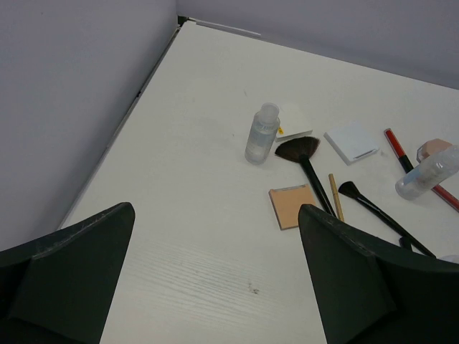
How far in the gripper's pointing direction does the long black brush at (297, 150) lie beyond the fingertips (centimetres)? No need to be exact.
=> ~27 centimetres.
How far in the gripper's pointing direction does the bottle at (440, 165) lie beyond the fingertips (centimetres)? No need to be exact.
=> ~19 centimetres.
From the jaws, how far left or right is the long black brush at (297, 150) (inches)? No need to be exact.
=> Right: 5 inches.
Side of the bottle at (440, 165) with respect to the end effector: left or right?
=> Right.
